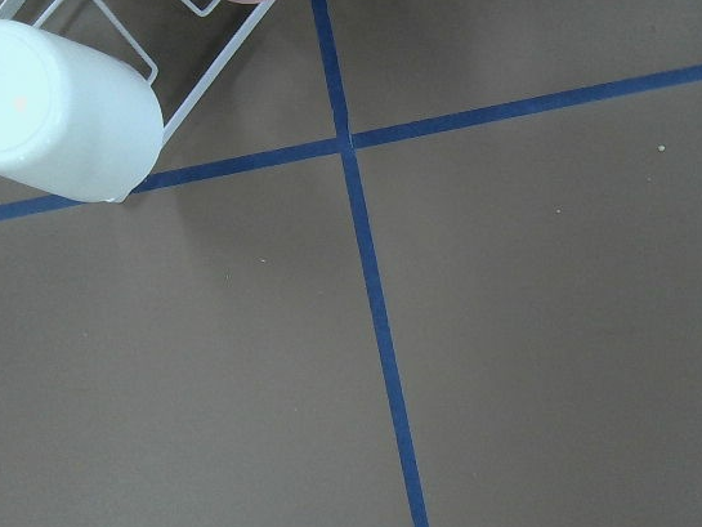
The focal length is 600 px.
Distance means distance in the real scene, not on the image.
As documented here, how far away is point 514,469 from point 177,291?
0.248m

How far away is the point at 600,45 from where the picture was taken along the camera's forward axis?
1.225 feet

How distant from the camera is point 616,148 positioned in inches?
14.83

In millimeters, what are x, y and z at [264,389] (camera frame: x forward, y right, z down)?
(391, -56, 82)

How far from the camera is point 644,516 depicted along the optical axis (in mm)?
390

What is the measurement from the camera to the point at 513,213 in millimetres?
380

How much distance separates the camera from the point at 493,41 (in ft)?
1.230

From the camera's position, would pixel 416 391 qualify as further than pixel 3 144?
Yes

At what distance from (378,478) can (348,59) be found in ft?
0.889

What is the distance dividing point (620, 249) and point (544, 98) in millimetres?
108

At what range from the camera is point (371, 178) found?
0.382 metres

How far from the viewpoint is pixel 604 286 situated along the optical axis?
1.252 feet

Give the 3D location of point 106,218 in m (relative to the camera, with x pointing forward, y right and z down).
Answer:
(0.386, -0.157, -0.029)

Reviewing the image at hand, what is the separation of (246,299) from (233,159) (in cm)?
9.1

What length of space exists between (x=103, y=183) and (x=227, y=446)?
19.8 cm

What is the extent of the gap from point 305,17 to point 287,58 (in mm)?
28

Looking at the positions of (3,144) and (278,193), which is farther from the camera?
(278,193)

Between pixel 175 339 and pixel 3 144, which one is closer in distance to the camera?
pixel 3 144

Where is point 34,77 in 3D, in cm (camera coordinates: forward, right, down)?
(22.2, -11.8, -6.9)

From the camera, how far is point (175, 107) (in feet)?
1.246

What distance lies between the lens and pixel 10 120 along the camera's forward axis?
223 millimetres
